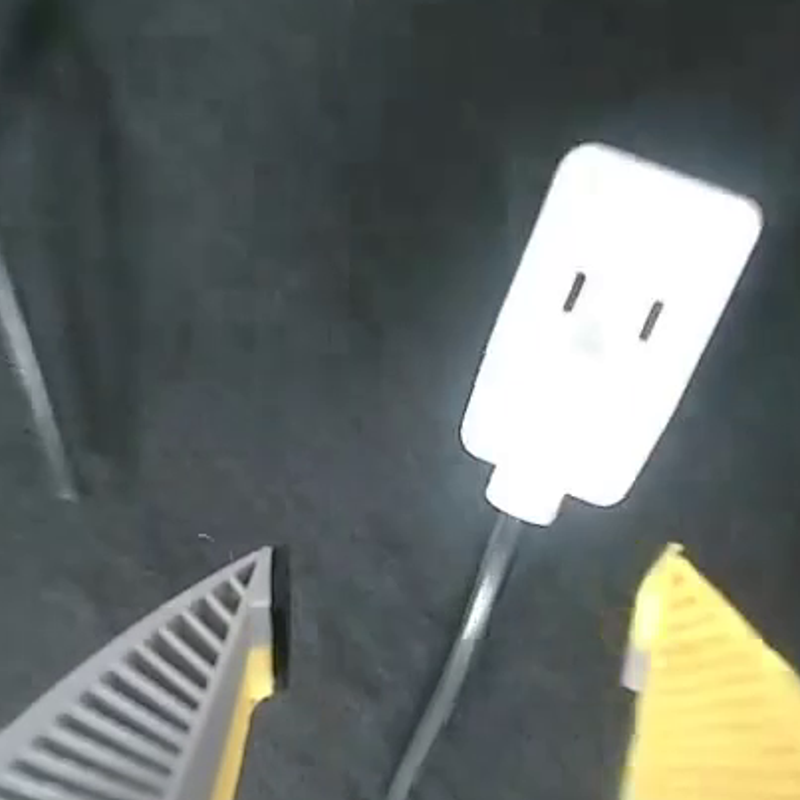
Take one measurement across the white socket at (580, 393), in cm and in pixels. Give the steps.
True span ≈ 6.0 cm
Edge pixels: (529, 521), (670, 171)
Apparent span = √((670 − 529)² + (521 − 171)²) = 377 px
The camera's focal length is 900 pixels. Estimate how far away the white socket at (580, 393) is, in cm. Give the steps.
Distance = focal length × true span / apparent span = 900 × 6.0 / 377 = 14.3 cm
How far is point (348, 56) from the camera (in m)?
0.149
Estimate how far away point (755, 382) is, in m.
0.153
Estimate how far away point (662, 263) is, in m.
0.129
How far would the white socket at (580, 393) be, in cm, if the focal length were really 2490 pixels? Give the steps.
Distance = focal length × true span / apparent span = 2490 × 6.0 / 377 = 39.6 cm
